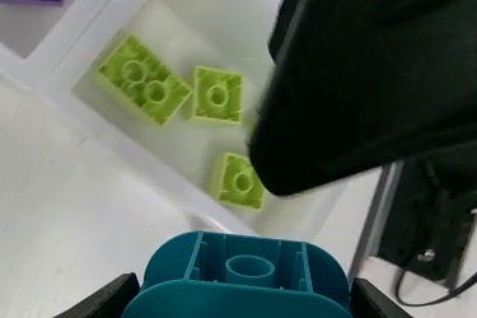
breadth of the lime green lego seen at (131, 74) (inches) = 1.9
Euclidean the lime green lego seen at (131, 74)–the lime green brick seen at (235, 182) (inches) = 3.4
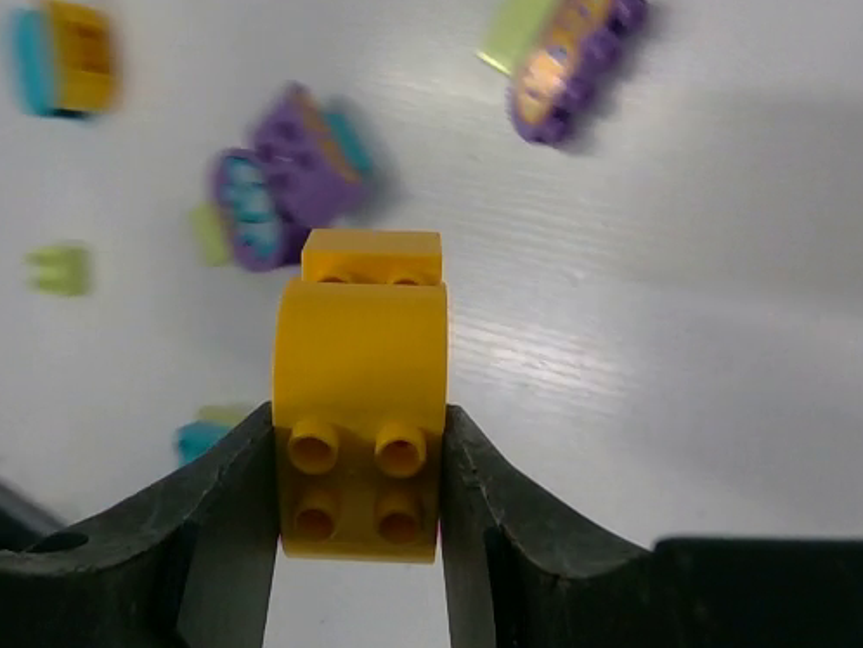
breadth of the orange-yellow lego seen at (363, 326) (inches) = 1.3
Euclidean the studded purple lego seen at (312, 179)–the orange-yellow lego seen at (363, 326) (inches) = 7.0
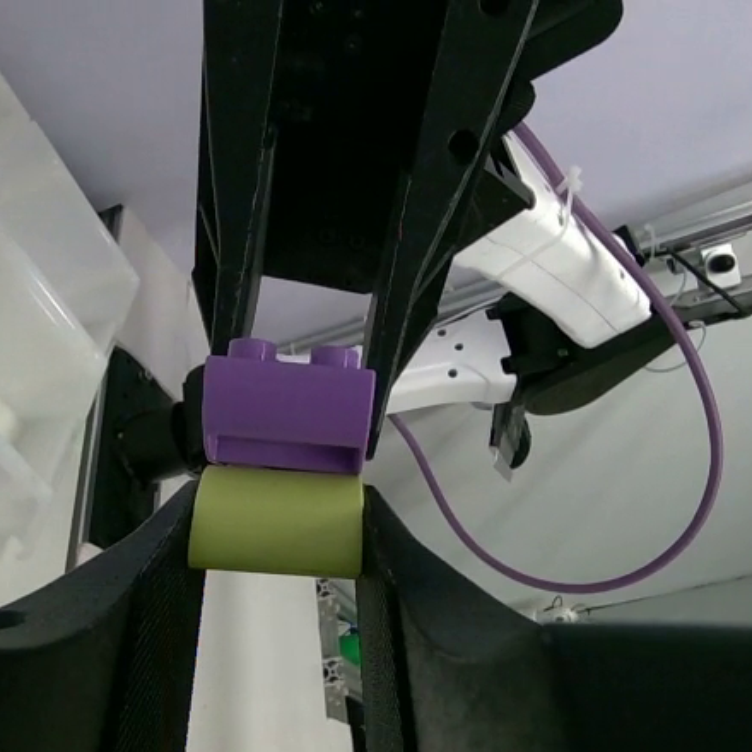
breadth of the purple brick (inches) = 0.8
